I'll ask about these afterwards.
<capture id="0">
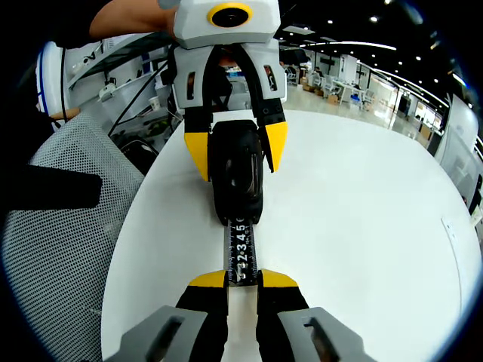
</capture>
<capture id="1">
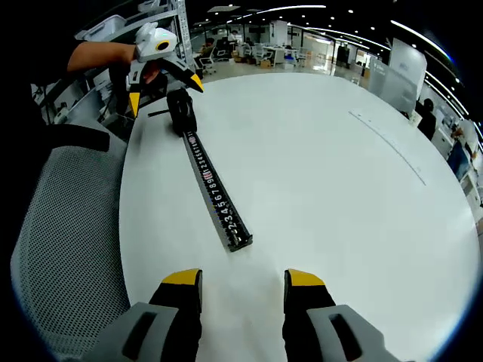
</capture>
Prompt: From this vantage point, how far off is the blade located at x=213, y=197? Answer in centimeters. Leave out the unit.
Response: 18.9

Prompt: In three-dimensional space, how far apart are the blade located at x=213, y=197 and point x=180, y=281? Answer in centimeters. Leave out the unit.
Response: 11.7

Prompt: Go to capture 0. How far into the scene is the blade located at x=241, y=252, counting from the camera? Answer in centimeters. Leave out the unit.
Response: 12.6

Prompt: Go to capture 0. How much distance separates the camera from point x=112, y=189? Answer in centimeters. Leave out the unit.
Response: 18.4

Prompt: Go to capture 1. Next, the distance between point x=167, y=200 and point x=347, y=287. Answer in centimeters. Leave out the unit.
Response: 24.5

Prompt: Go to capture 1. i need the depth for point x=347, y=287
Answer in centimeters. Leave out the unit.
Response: 12.2

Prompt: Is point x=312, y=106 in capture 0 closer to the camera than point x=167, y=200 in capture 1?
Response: no

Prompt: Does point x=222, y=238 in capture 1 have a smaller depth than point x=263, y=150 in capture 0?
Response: no

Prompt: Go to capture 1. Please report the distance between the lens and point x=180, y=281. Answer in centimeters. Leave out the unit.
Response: 8.1

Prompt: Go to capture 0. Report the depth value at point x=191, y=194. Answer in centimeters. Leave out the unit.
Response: 19.7

